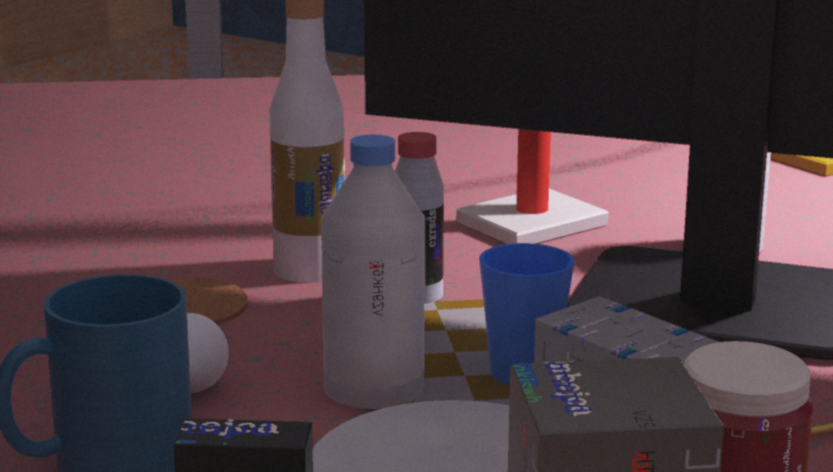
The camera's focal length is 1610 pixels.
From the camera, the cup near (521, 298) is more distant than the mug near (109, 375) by 147 millimeters.
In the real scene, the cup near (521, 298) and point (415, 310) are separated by 73 millimeters, point to point.
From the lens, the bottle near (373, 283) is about 1059 millimeters away.
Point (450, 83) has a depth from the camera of 1279 millimeters.
